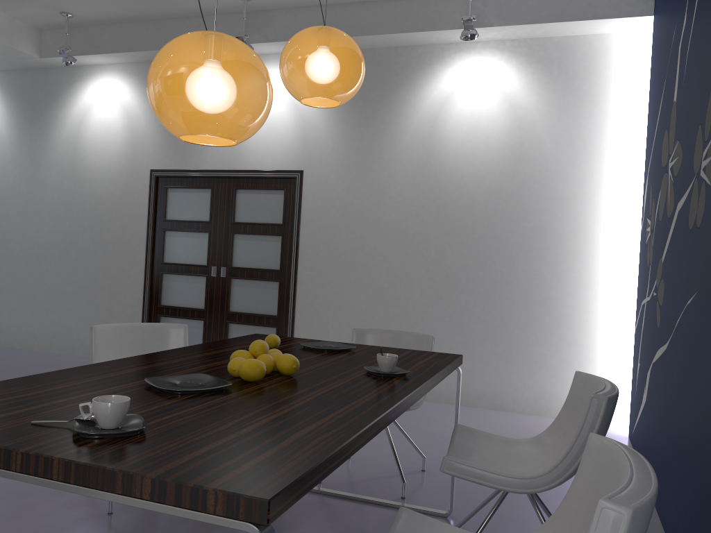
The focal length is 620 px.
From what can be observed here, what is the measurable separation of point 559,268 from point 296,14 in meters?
3.27

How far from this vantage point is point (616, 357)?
4.99m

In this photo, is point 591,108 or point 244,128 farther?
point 591,108

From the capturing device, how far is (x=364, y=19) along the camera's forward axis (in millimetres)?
5424

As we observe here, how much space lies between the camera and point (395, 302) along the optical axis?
5604 mm

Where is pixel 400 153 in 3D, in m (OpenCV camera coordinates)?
(0.41, -1.03, 5.61)

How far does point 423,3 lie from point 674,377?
3.74m

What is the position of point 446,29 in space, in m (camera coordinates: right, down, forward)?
(0.77, -2.00, 5.18)

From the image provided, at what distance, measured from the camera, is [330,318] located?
581 cm

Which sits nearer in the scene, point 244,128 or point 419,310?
point 244,128

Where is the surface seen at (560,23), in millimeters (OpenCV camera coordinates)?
(1639, -1938, 4919)

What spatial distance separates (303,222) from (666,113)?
3.28 metres

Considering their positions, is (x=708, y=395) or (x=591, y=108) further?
(x=591, y=108)

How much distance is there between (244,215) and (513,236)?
2638mm

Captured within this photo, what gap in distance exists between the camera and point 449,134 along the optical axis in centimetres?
547

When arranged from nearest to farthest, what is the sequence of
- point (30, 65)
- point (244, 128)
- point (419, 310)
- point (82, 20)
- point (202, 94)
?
point (202, 94), point (244, 128), point (419, 310), point (82, 20), point (30, 65)

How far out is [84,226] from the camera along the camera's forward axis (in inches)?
267

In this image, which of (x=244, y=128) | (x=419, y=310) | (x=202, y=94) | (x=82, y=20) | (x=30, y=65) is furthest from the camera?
(x=30, y=65)

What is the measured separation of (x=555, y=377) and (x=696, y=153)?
283cm

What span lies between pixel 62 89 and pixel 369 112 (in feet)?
12.0

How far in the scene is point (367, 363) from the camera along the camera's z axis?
101 inches

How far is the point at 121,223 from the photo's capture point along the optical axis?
661 centimetres

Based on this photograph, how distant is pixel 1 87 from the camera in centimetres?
719
